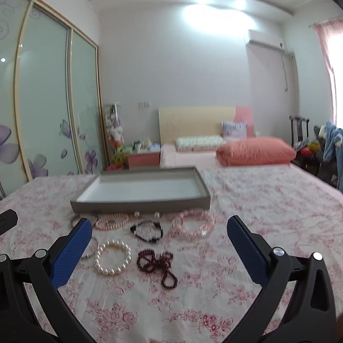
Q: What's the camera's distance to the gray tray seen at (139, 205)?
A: ~33 cm
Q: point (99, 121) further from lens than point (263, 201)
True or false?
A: true
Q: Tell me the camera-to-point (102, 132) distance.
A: ~231 cm
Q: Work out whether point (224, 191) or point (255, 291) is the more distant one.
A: point (224, 191)
